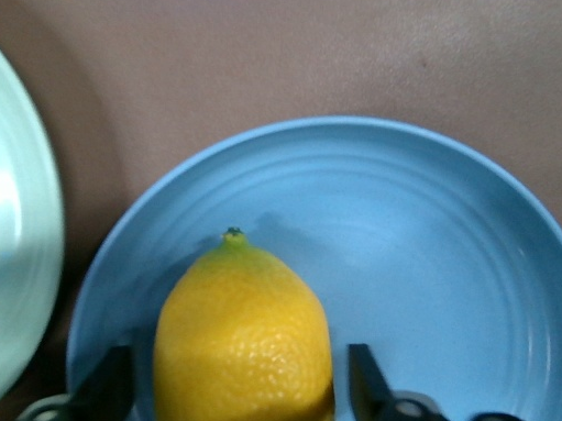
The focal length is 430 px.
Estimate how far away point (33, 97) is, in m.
0.161
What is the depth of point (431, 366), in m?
0.168
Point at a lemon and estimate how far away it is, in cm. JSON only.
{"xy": [242, 357], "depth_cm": 11.8}
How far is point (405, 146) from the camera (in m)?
0.144
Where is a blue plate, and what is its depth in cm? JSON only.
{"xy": [436, 264], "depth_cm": 16.1}
